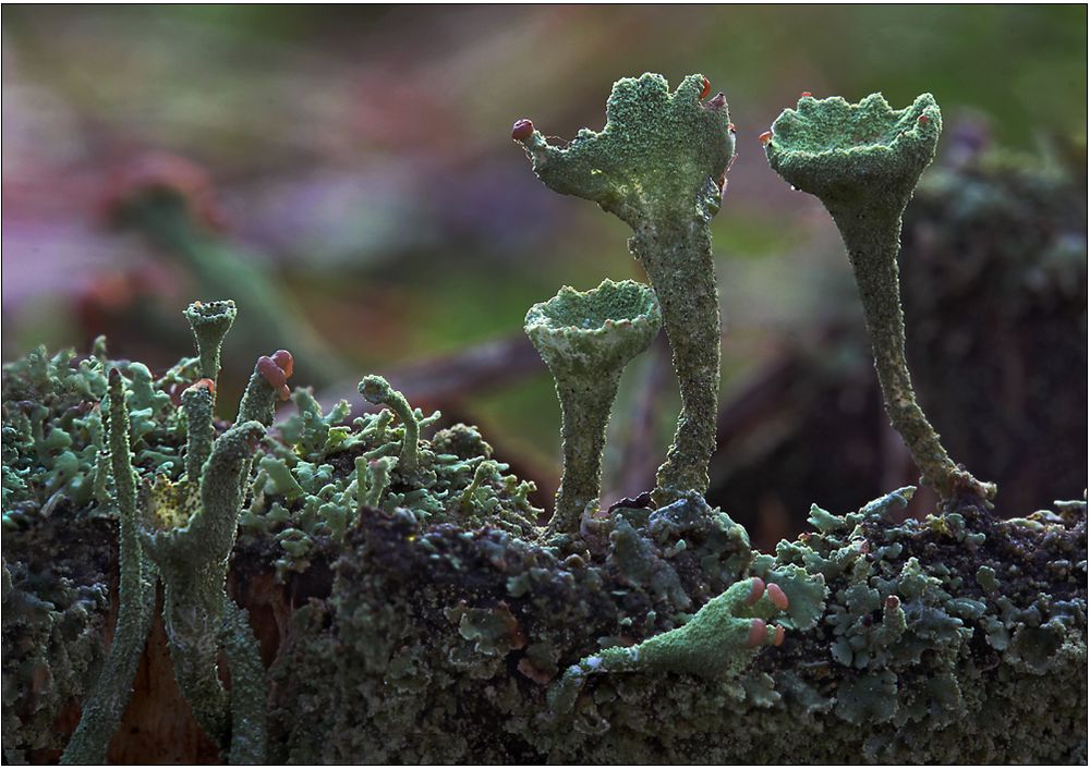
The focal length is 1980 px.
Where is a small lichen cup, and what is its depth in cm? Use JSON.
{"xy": [668, 230], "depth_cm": 9.6}
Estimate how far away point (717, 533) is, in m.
0.095
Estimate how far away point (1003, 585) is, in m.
0.097
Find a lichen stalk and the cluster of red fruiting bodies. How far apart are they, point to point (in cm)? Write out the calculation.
Lichen stalk: at (130, 600), depth: about 9.4 cm
Cluster of red fruiting bodies: at (761, 624), depth: about 8.9 cm
Offset in the image plane: about 2.9 cm
Depth offset = 9.4 - 8.9 = 0.5 cm
Distance = sqrt(offset in the image plane^2 + depth offset^2) = sqrt(2.9^2 + 0.5^2) = 2.9 cm
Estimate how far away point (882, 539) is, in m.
0.098
